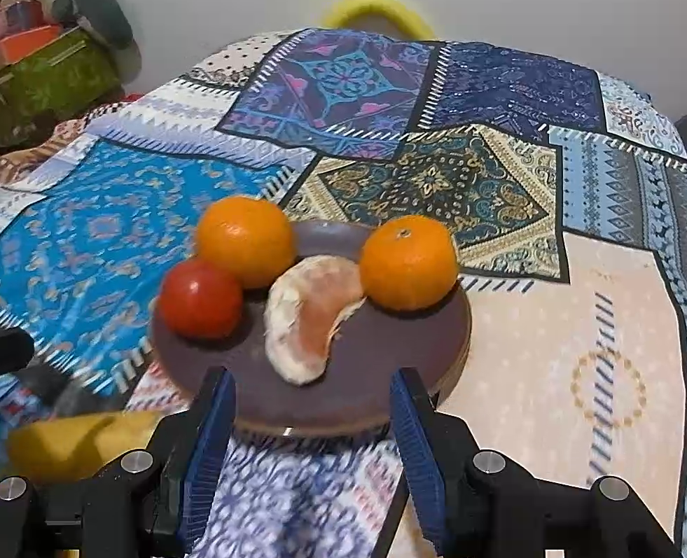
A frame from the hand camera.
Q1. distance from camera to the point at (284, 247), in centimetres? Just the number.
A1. 27.1

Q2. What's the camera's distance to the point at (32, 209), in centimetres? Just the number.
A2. 32.5

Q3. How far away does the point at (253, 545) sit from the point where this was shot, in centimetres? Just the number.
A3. 17.6

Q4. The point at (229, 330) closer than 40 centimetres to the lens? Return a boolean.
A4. True

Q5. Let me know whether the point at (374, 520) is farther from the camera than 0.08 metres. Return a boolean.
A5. True

